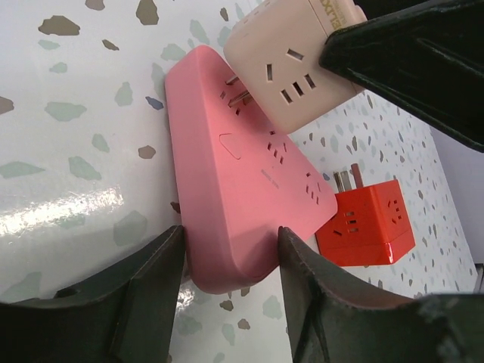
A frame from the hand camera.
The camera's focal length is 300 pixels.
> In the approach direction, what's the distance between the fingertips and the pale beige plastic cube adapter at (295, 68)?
2 inches.
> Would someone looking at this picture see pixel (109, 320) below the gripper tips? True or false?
True.
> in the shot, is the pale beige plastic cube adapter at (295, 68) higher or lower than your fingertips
Higher.
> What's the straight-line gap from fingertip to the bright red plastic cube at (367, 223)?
5 inches.
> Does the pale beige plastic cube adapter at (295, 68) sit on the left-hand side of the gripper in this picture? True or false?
False.
